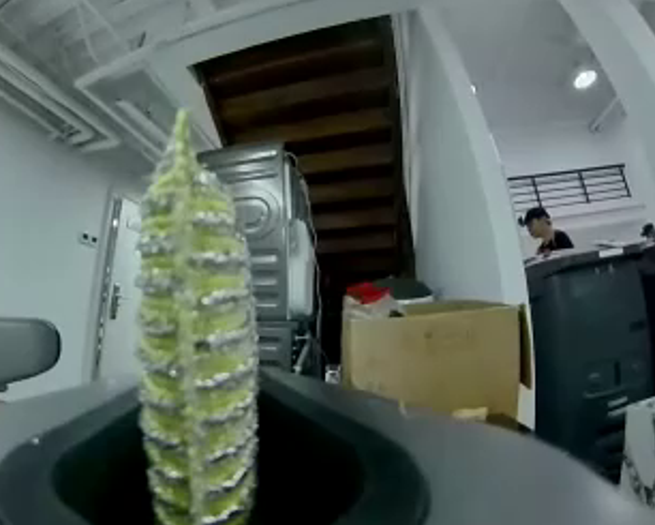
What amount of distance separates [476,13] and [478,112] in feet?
3.917

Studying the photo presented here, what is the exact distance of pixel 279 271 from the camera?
4.418ft

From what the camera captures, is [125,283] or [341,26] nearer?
[341,26]

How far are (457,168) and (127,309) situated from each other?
2.842 meters

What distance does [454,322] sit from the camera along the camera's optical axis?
98.8 cm

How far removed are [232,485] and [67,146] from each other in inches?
116.70

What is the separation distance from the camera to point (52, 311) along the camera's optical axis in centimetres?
189.5

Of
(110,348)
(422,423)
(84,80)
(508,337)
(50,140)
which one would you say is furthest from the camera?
(110,348)

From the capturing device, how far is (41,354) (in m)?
0.098

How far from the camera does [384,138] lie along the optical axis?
224.9cm

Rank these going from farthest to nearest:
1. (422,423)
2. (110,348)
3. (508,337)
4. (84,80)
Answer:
(110,348), (84,80), (508,337), (422,423)

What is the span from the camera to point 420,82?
1.811 m

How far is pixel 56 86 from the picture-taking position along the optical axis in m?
1.398

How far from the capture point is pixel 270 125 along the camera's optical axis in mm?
2164

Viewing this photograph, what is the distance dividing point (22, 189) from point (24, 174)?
0.120 meters

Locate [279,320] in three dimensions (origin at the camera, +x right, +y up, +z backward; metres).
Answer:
(-0.186, -0.234, -1.310)

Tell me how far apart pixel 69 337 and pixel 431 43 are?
3.184 metres

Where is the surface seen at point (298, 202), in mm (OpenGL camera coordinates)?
(-136, 296, -1601)

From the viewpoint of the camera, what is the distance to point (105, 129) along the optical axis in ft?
6.232

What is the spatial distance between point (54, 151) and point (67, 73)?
2.190 feet

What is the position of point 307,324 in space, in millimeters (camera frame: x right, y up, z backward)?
(-82, -271, -1444)

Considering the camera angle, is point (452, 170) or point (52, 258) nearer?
point (452, 170)
